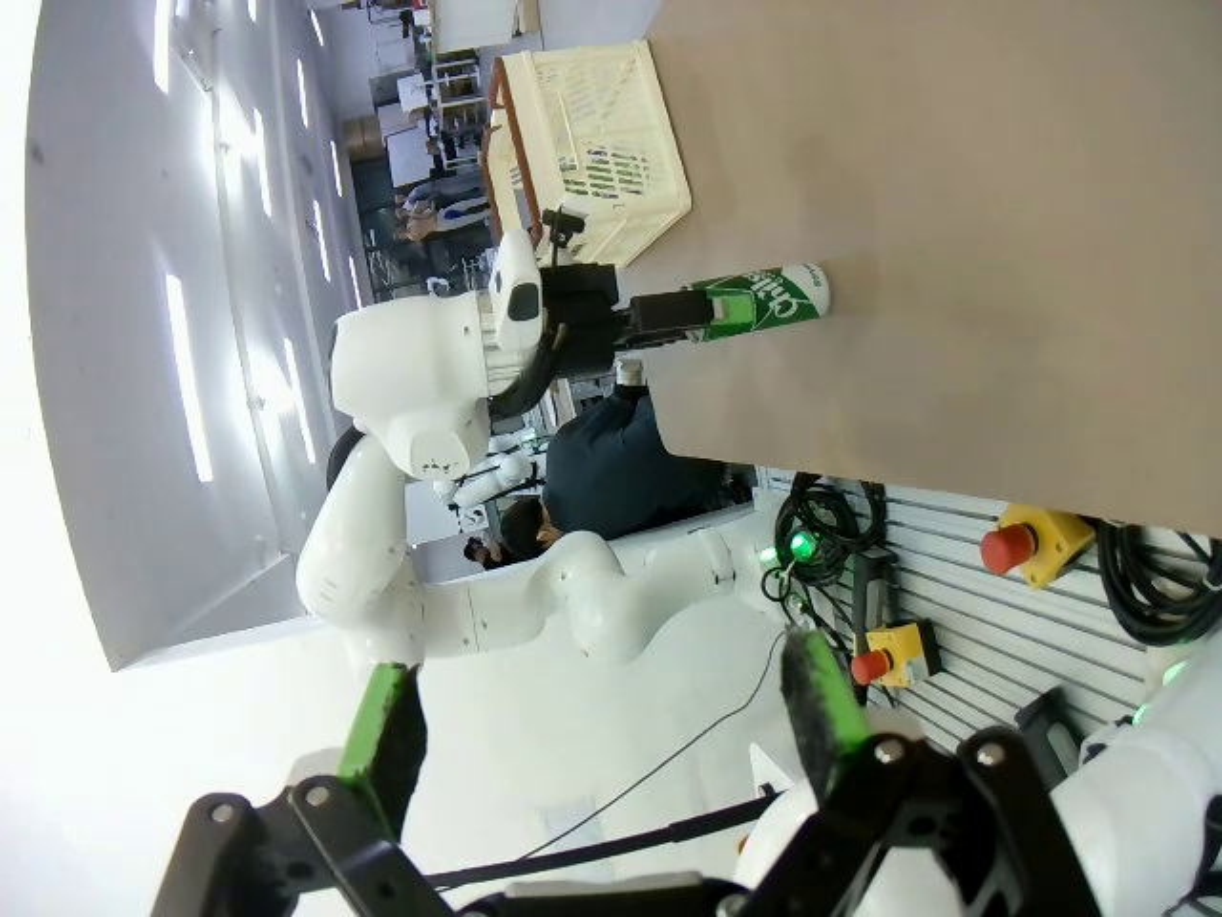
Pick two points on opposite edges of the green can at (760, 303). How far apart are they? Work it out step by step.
Actual size ≈ 5.1 cm
Endpoints: (754, 272), (765, 329)
Size in the image = sqrt((765 - 754)^2 + (329 - 272)^2) = 58 px
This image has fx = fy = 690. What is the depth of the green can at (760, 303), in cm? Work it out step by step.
Depth = focal length * actual size / size in the image = 690 * 5.1 / 58 = 60.7 cm
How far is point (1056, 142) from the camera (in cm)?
29.9
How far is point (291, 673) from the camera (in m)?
1.95
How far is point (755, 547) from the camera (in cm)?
104.5
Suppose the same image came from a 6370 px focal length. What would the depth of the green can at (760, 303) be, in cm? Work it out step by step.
Depth = focal length * actual size / size in the image = 6370 * 5.1 / 58 = 560.1 cm
